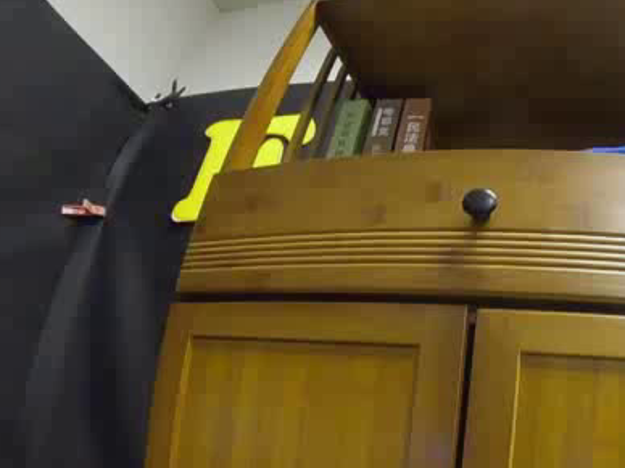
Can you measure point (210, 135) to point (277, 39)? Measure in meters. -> It's about 0.861 meters.
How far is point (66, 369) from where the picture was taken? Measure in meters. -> About 0.918 meters.
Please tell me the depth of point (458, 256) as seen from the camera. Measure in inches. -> It's roughly 14.5 inches from the lens.
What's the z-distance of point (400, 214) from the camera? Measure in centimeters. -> It's 41.1 centimeters away.
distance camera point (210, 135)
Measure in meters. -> 1.212 meters or so.
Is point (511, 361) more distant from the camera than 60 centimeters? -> No.
